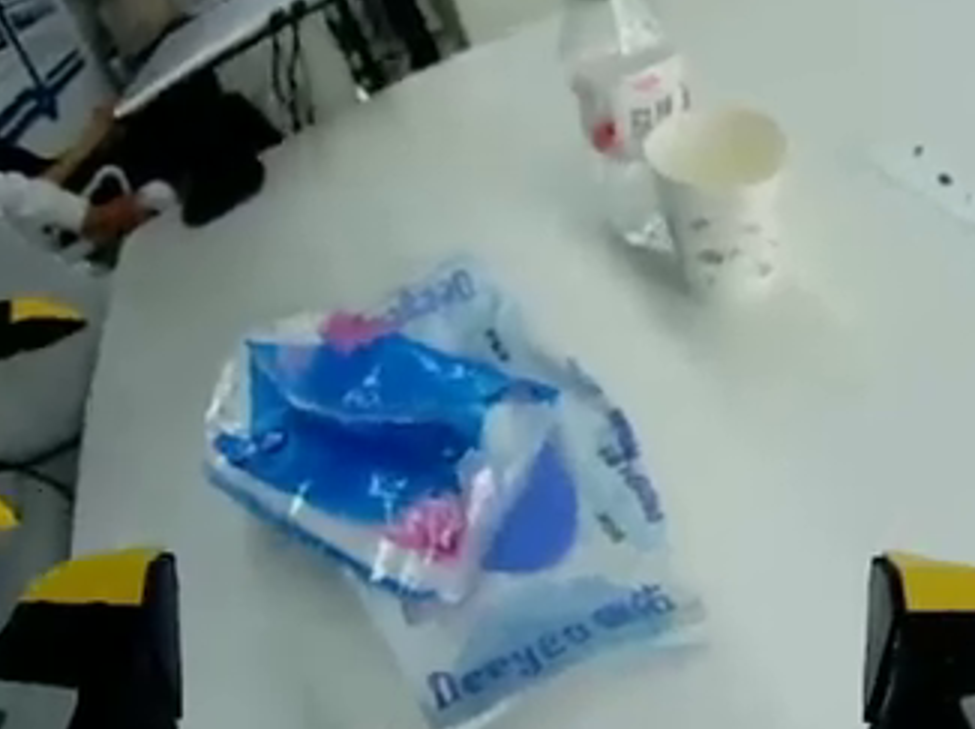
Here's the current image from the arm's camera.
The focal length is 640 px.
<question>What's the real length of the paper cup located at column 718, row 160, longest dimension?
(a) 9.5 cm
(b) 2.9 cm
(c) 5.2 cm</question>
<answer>a</answer>
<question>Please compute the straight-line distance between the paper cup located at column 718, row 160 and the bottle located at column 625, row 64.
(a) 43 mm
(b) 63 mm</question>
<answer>b</answer>
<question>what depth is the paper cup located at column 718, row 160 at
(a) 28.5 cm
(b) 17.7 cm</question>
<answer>a</answer>
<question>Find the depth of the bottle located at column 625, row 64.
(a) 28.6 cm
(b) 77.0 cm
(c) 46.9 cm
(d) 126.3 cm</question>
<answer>a</answer>
